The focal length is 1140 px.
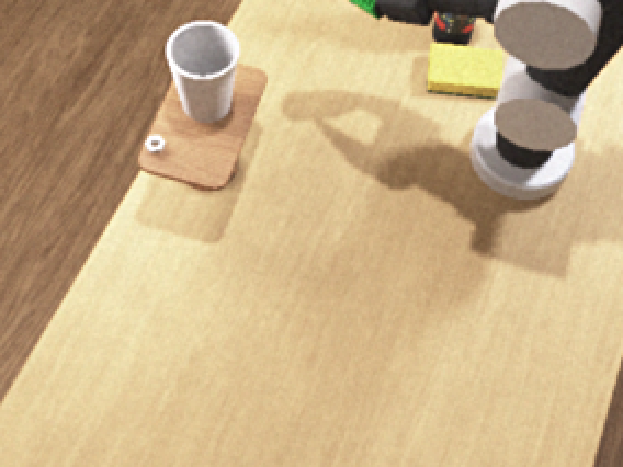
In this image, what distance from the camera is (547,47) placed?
1.174 meters

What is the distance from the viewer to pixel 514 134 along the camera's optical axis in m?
1.440

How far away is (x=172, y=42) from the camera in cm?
136.8

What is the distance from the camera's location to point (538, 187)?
1520 mm

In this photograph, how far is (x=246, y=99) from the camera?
146.7 cm

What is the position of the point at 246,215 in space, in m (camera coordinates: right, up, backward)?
(-0.084, 0.025, -1.523)

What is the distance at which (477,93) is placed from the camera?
1.613 m

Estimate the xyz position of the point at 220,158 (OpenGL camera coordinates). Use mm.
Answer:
(-111, 93, -1424)

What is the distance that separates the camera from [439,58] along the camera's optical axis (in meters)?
1.617

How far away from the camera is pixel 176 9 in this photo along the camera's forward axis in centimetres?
285.3

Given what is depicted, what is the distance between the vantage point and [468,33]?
5.378 feet
